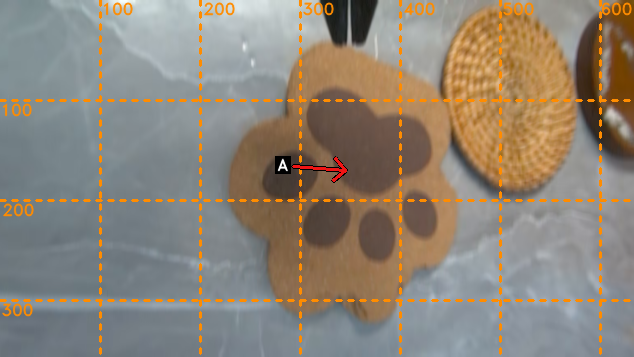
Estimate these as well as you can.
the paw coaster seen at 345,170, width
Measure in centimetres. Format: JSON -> {"answer_cm": 11.8}
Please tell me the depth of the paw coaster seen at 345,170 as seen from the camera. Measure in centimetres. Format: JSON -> {"answer_cm": 13.4}
